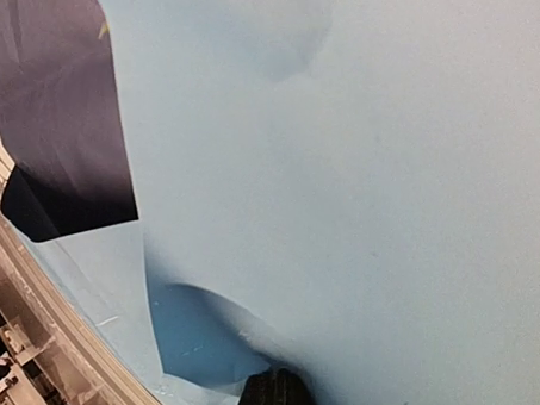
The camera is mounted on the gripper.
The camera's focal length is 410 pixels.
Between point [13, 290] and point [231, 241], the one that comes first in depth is point [231, 241].
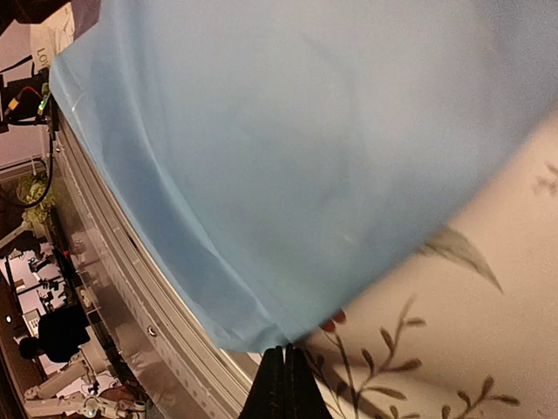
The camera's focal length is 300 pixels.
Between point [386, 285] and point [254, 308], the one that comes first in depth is point [386, 285].
